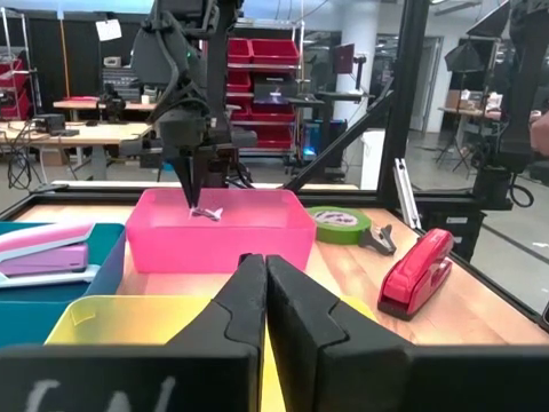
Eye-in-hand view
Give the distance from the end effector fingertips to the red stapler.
367 millimetres

